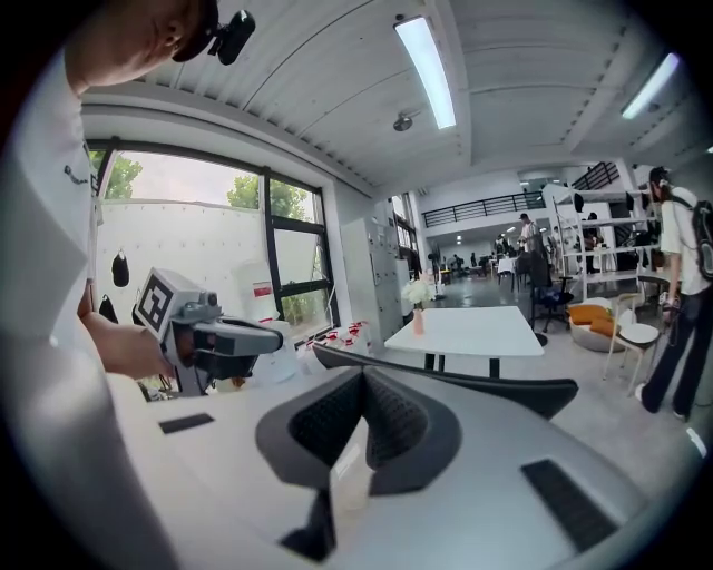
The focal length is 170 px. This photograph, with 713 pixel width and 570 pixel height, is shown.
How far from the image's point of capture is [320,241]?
8.068 ft

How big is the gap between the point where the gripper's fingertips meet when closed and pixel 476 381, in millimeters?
165

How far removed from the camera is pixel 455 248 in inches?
174.20

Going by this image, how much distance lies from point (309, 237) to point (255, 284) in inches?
55.26

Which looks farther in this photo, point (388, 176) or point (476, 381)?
point (388, 176)

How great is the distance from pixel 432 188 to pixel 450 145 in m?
2.312

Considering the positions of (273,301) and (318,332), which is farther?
(318,332)

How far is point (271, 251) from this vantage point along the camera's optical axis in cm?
173.2

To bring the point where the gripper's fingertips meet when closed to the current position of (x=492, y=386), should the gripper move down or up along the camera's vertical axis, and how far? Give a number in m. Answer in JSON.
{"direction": "down", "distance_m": 0.067}

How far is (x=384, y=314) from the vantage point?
91.15 inches

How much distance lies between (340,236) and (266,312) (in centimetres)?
154.4

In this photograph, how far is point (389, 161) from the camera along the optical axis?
2438 mm

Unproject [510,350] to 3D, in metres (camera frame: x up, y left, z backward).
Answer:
(-0.265, -0.580, -0.508)

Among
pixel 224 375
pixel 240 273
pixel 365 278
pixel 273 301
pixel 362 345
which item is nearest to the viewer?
pixel 224 375

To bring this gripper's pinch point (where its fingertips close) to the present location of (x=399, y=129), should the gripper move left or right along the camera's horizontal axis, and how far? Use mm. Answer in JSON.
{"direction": "right", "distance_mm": 366}

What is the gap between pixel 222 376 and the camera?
0.186 m

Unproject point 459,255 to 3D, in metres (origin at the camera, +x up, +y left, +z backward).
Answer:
(0.786, -2.738, -4.373)

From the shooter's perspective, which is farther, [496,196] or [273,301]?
[496,196]

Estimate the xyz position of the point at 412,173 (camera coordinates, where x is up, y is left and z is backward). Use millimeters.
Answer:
(2090, -935, -2785)

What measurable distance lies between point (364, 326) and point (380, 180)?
2.794 meters

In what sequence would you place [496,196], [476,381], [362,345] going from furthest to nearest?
[496,196]
[362,345]
[476,381]

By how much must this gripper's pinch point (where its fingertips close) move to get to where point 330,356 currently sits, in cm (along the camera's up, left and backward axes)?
(-10.0, 6.2, -22.1)

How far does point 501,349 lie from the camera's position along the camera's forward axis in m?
0.538

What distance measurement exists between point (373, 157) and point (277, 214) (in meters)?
1.707

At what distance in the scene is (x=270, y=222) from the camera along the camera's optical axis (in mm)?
1714

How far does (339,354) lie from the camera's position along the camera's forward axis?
30.4 centimetres

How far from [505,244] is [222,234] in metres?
5.569
